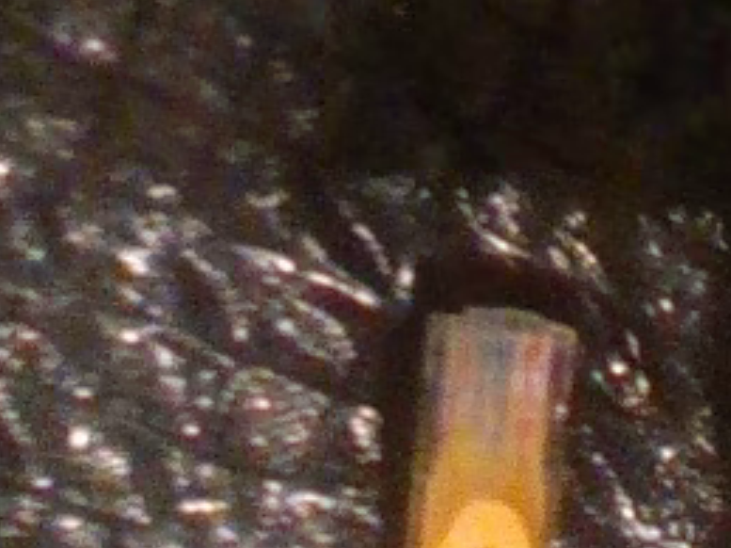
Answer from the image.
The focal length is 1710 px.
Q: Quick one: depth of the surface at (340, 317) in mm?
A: Roughly 137 mm.
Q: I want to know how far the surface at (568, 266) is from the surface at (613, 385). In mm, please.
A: Roughly 11 mm.
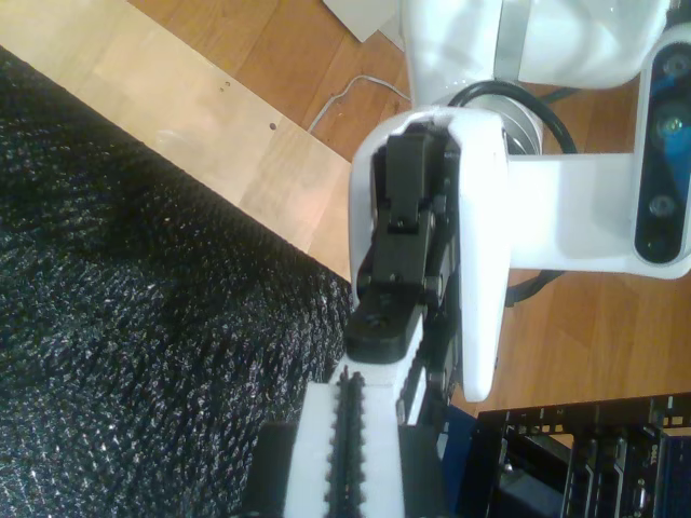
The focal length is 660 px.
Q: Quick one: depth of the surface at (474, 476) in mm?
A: Roughly 694 mm.
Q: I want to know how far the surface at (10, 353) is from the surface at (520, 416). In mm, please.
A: Roughly 483 mm.
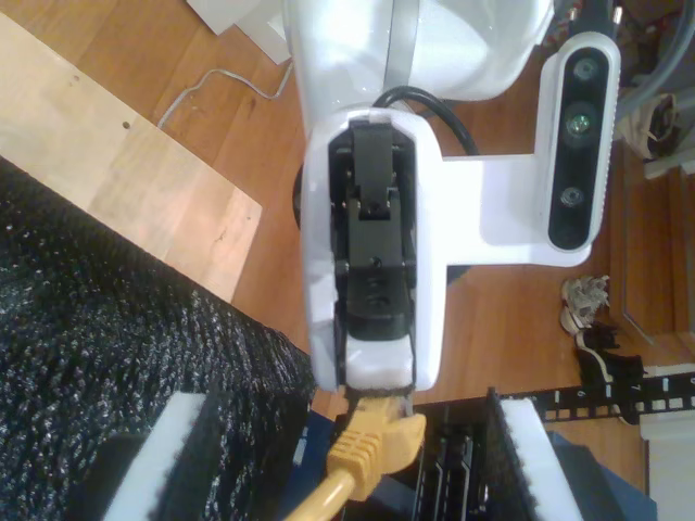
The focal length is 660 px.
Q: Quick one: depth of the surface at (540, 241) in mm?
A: Roughly 292 mm.
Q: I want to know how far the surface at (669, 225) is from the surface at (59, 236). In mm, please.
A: Roughly 4080 mm.
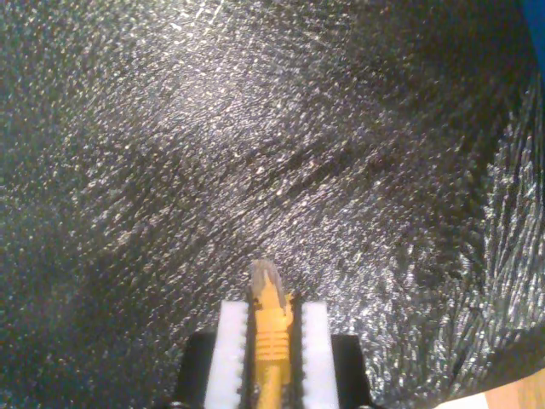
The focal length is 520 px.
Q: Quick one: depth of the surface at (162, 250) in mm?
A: Roughly 318 mm.
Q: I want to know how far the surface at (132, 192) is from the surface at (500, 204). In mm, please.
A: Roughly 234 mm.
